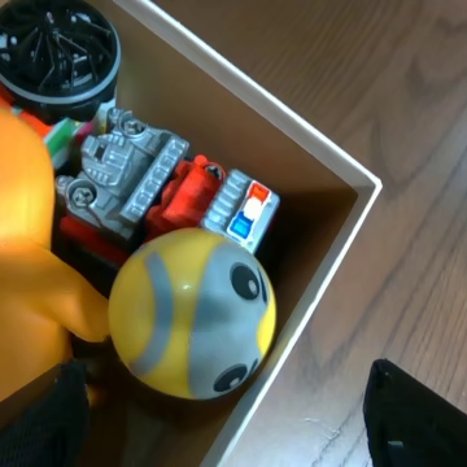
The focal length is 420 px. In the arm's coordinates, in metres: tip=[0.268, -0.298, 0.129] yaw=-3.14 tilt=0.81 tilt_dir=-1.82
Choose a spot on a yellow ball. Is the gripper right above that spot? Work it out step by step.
Yellow ball: at (192, 296)
Where the gripper would land: (184, 380)
Gap right in the image ~ 0.000 m
Gap up in the image ~ 0.025 m
Image right, in the arm's axes = (cos(yaw), sin(yaw)) = (cos(-3.14), sin(-3.14)) = (-1.000, -0.002)
Image up, in the arm's axes = (-sin(yaw), cos(yaw)) = (0.002, -1.000)
Move = gap right * image right + gap up * image up = 0.000 * (-1.000, -0.002) + 0.025 * (0.002, -1.000) = (0.000, -0.025) m
Goal = tip + move = (0.268, -0.298) + (0.000, -0.025) = (0.268, -0.323) m
Distance to move = sqrt(0.000**2 + (-0.025)**2) = 0.025 m
Lined up (within 0.02 m)? 0.025 >= 0.02, so no
